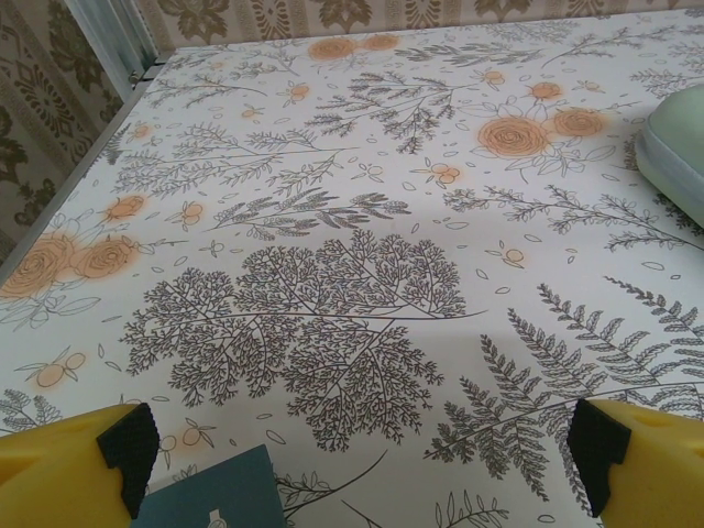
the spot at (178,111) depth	0.319 meters
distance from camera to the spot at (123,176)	0.275 meters
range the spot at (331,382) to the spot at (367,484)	0.040 meters
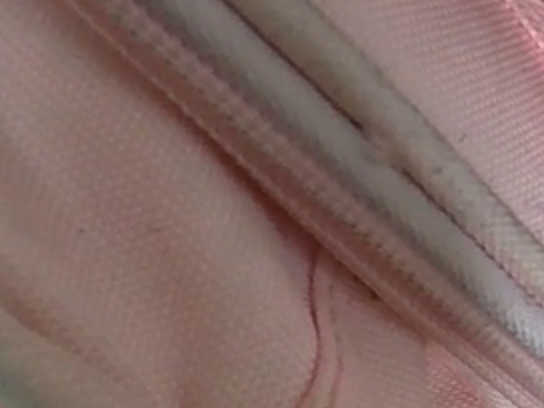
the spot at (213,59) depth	0.074 meters
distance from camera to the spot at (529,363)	0.092 meters
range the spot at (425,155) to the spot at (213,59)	0.024 meters
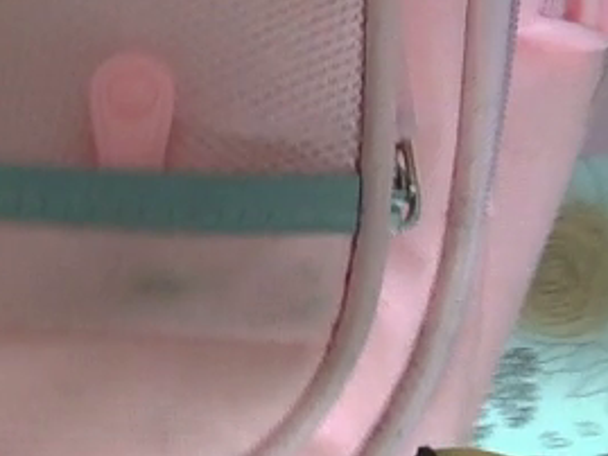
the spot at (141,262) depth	0.134 meters
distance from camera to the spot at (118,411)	0.134 meters
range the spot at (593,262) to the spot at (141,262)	0.181 meters
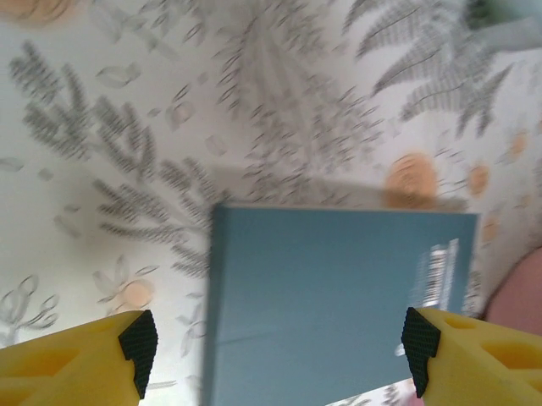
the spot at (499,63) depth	0.190 meters
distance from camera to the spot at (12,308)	0.102 meters
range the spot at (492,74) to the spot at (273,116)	0.144 meters
